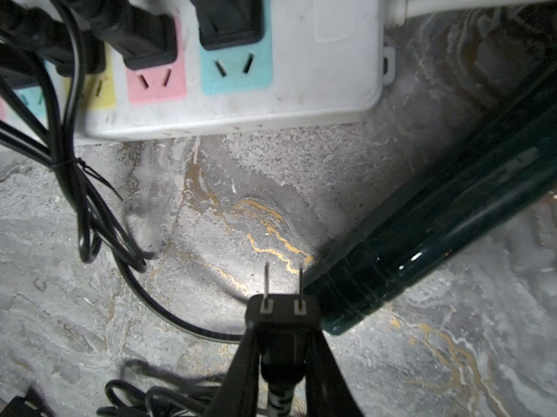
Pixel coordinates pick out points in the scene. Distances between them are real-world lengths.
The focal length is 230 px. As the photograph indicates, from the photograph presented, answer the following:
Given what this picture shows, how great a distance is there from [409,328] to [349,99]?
121 millimetres

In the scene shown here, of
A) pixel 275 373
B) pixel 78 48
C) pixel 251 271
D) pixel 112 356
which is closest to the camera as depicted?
pixel 275 373

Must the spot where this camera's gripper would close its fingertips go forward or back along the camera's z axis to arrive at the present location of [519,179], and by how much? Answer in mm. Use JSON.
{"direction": "back", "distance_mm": 19}

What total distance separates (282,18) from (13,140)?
0.13m

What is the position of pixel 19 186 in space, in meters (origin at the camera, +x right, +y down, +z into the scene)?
(-0.207, -0.017, 0.193)

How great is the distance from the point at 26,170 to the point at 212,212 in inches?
6.37

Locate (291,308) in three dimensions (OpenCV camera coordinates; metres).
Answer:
(0.005, 0.032, 0.080)

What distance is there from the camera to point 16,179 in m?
0.19

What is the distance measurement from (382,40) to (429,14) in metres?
0.05

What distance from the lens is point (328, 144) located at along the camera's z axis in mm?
126

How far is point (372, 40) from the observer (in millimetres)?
82

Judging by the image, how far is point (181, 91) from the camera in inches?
4.09

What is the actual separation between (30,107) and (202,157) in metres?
0.08

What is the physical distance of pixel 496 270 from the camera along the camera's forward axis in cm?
11.5

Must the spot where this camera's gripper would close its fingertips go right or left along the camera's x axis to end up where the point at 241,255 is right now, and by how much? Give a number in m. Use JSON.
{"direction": "left", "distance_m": 0.032}

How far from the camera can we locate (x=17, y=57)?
10.7cm

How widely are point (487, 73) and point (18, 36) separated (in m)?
0.20

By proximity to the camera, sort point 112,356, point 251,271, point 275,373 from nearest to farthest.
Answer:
point 275,373
point 251,271
point 112,356

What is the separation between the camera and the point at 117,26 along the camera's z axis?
0.277 ft

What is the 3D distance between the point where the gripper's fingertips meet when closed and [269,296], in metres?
0.02

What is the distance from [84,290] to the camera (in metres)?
0.19

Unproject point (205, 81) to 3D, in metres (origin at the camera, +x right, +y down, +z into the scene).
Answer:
(-0.031, -0.051, 0.100)

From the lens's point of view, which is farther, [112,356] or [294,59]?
[112,356]

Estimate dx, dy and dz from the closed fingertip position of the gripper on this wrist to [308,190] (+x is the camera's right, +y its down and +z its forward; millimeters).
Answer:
(10, -59, 38)

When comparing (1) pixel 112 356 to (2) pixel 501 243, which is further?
(1) pixel 112 356

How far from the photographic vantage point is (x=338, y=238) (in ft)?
0.44

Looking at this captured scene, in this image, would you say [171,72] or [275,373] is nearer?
[275,373]
